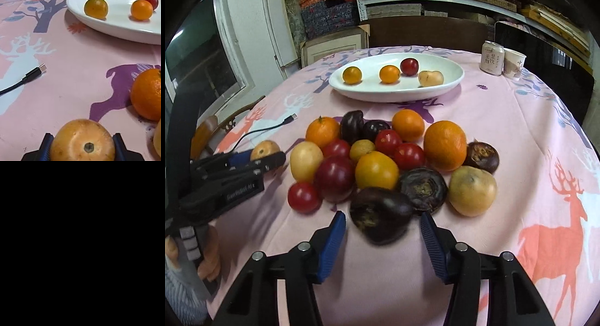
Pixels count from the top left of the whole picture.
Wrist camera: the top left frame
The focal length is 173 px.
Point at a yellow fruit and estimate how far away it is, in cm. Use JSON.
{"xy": [83, 151], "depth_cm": 9.7}
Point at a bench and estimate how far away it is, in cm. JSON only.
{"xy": [0, 107], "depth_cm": 16.2}
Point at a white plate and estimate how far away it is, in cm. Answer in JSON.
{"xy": [113, 29], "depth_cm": 19.4}
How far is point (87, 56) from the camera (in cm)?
20.9
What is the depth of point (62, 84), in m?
0.181
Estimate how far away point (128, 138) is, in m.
0.138
